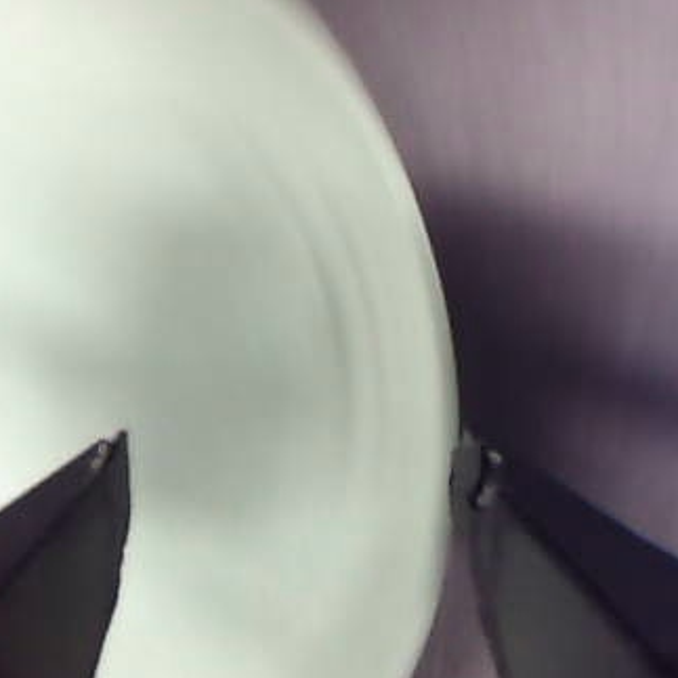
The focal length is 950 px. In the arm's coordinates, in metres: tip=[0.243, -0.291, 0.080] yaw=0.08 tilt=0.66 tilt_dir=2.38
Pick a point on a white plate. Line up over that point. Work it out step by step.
White plate: pixel (34, 181)
Spot straight below the gripper: (447, 460)
Offset right in the picture ≈ -0.091 m
Offset up in the picture ≈ 0.059 m
Picture right, in the arm's axes = (cos(yaw), sin(yaw)) = (cos(0.08), sin(0.08)) = (0.997, 0.080)
Picture up, in the arm's axes = (-sin(yaw), cos(yaw)) = (-0.080, 0.997)
Move = offset right × picture right + offset up × picture up = -0.091 × (0.997, 0.080) + 0.059 × (-0.080, 0.997) = (-0.095, 0.052) m
Target = tip + move = (0.243, -0.291) + (-0.095, 0.052) = (0.148, -0.239) m
Length of the move = √((-0.095)² + 0.052²) = 0.108 m
Lined up already (within 0.02 m)? 0.108 ≥ 0.02, so no
